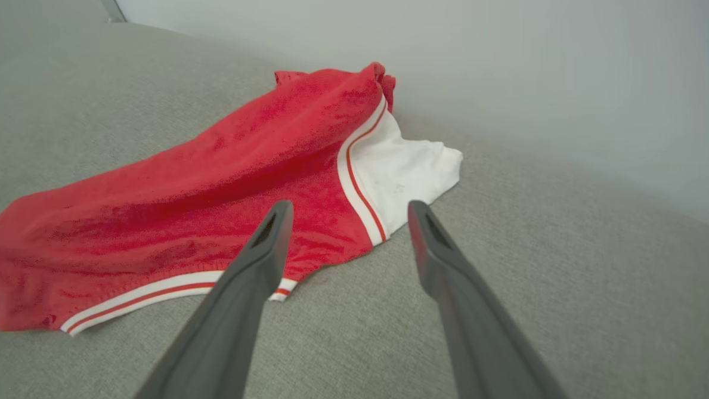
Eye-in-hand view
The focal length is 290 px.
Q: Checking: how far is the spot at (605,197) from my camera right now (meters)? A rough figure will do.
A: about 0.29 m
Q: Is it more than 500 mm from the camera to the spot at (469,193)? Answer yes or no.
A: no
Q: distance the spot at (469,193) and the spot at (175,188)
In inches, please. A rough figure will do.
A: about 10 in
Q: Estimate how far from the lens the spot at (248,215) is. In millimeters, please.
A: about 235 mm
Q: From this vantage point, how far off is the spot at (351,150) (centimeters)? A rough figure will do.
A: about 27 cm
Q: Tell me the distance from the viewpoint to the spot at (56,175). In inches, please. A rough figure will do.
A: about 10 in
